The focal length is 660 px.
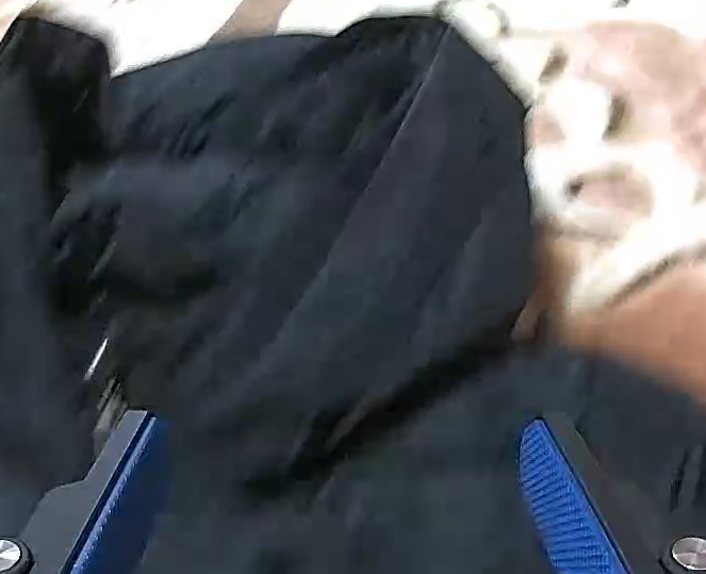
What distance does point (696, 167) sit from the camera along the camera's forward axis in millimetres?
304

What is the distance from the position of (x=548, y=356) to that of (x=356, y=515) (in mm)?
86

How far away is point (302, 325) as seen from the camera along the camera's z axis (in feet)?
0.719

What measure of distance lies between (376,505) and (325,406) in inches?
1.44

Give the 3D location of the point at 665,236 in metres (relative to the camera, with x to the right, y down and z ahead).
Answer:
(0.144, -0.022, 0.277)

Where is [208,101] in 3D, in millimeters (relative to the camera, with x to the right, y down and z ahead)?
(-77, -98, 332)

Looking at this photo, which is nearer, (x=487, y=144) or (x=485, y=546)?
(x=485, y=546)

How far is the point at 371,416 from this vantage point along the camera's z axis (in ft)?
0.700

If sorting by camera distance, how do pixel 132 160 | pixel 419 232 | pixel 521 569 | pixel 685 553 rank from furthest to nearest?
pixel 132 160
pixel 419 232
pixel 521 569
pixel 685 553

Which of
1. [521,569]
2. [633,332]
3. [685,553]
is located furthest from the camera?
[633,332]

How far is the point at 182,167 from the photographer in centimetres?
28.3

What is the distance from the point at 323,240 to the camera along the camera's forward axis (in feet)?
0.750

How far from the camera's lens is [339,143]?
0.881ft

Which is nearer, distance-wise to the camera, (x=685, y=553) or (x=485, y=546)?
(x=685, y=553)

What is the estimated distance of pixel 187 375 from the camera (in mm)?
230

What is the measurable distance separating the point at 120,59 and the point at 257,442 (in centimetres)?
40.5

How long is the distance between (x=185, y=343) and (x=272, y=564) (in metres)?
0.085

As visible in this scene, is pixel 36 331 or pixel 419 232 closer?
pixel 419 232

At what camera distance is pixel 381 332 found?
0.212 m

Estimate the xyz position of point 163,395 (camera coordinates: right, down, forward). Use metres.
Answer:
(-0.069, 0.040, 0.231)

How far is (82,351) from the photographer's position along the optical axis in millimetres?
243

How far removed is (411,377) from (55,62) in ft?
0.823
